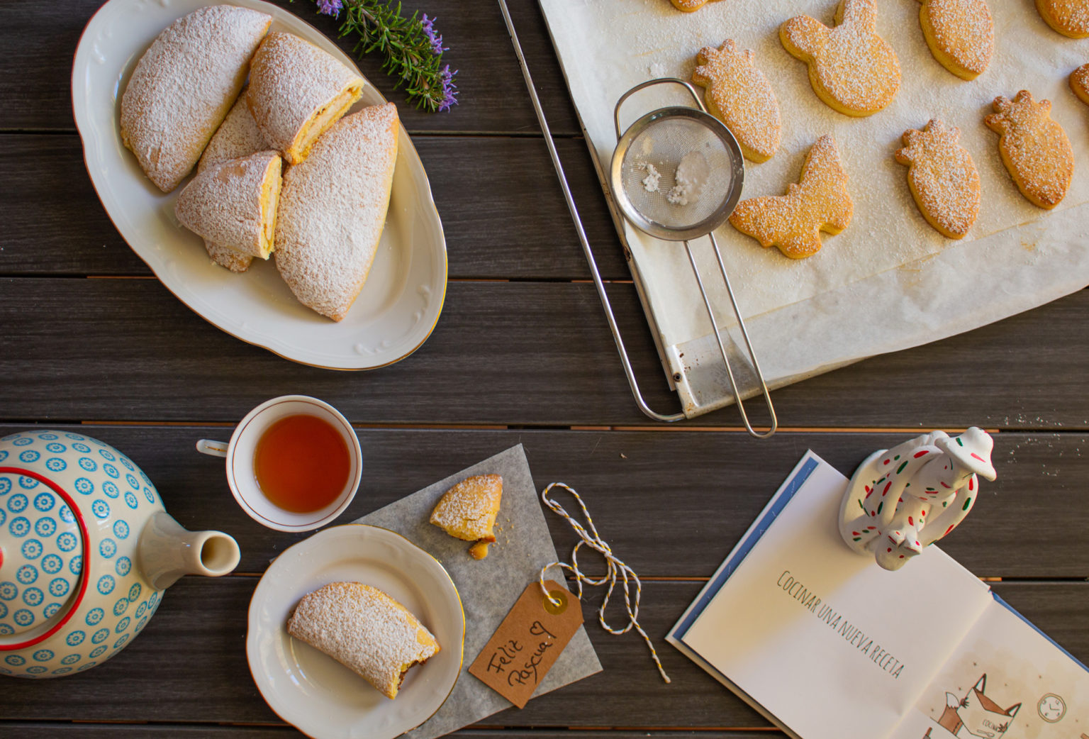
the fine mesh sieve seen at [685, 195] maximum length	0.26 m
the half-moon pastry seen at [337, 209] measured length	0.13 m
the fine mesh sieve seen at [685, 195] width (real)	0.09 m
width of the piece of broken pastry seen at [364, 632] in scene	0.05 m
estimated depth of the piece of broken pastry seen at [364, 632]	0.48 m
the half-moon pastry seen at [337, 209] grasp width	0.07 m
